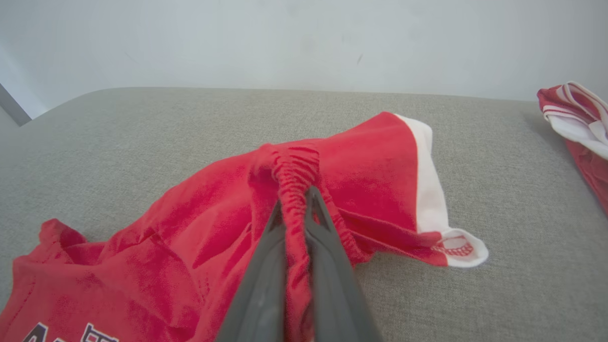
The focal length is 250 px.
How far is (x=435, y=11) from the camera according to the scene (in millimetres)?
394

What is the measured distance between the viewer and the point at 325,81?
1.701ft

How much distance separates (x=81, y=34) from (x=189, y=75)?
32.2 cm

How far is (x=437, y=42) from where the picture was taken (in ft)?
1.37

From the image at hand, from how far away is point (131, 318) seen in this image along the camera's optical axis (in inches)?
5.43

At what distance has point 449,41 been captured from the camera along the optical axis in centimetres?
41.2

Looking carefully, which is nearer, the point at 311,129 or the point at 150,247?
the point at 150,247

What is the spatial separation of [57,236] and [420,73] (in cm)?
53.2

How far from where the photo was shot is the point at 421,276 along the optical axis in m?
0.14

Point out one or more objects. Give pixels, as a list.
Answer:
- striped garment (590, 123)
- red cloth (199, 209)

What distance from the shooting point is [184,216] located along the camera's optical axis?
16.0 cm

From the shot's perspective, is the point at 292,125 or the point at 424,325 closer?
the point at 424,325

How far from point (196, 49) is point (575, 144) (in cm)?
65.1

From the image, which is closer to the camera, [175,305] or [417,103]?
[175,305]

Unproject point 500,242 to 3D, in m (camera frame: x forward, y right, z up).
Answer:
(0.150, 0.127, -0.046)

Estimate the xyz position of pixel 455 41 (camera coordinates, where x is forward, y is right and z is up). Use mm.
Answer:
(408, 252, 216)

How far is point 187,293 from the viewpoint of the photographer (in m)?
0.14

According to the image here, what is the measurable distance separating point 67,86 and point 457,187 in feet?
3.54
